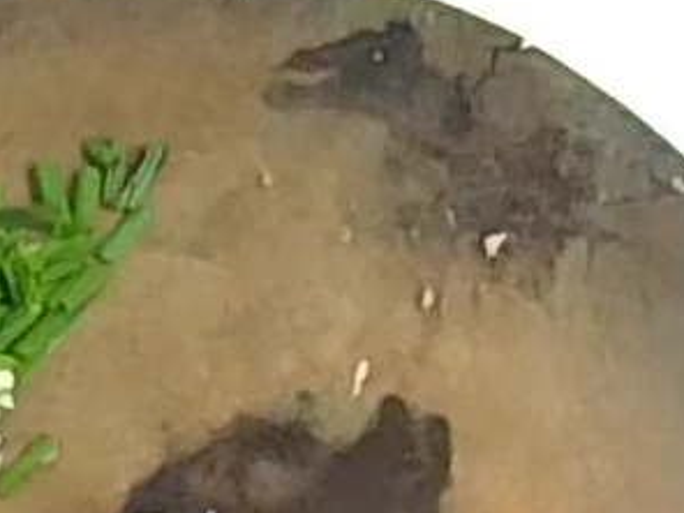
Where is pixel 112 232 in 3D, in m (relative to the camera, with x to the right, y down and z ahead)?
(-0.068, -0.007, 0.429)

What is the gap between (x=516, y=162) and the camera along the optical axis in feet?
1.49

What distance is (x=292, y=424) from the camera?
0.43 m

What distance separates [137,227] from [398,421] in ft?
0.31

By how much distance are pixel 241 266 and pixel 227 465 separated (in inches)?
2.29

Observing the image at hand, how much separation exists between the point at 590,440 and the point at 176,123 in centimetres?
15.1

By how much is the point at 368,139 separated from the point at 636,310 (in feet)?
0.30

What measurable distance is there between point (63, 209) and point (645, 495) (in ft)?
0.61

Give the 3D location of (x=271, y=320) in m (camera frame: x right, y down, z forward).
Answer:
(-0.021, 0.019, 0.433)

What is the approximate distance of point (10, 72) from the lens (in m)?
0.44

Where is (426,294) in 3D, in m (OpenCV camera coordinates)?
(0.024, 0.011, 0.441)

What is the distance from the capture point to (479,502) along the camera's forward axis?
1.414ft

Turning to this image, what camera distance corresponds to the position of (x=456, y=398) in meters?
0.44

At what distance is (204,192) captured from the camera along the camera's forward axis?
43.6cm

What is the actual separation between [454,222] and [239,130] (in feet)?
0.23

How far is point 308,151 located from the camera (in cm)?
44.5

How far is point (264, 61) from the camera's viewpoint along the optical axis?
1.469ft

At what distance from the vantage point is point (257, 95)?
0.45 metres
